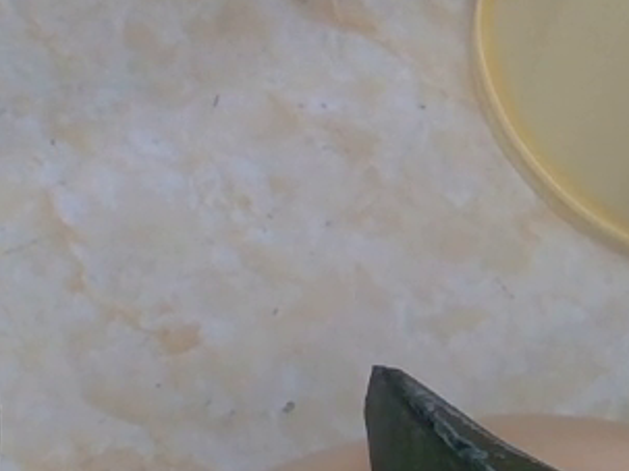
1. Looking at this photo, is pixel <532, 335> or pixel <65, 281> farther from where the picture was taken? Answer in a sentence.
Pixel <532, 335>, it's more distant.
2. Looking at this photo, is pixel <306, 28> or pixel <283, 378> farther from where the picture was taken? Answer in a sentence.
Pixel <306, 28>, it's more distant.
3. Camera distance of pixel <86, 469>? Answer in a sentence.
I'd say 0.362 m.
4. Depth of pixel <304, 368> from the viewer? Tell me briefly.
0.409 m.
5. Depth estimate for pixel <40, 324>, please. Tell me briefly.
Around 0.380 m.
6. how far away is pixel <304, 368> from pixel <40, 324>
Tell me briefly.
Straight line: 0.120 m.
